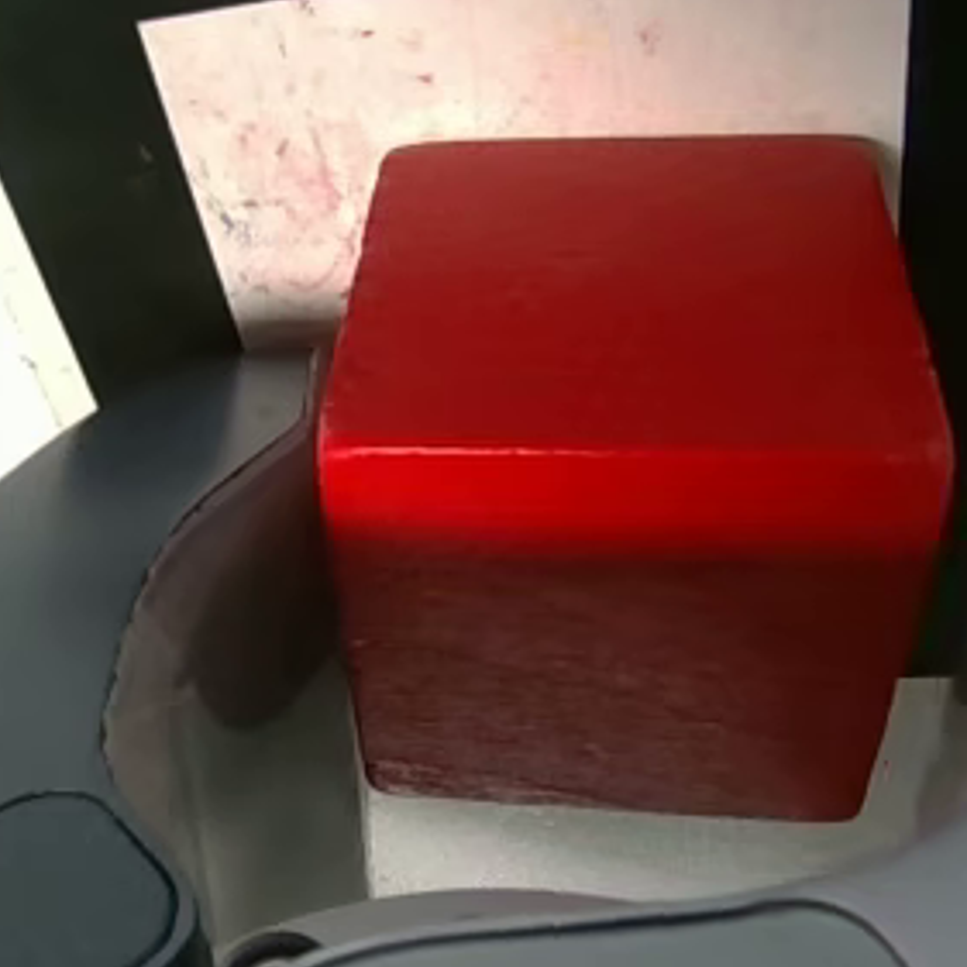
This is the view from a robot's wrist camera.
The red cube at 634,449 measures 3.9 centimeters across.
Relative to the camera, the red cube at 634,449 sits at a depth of 8.5 centimeters.
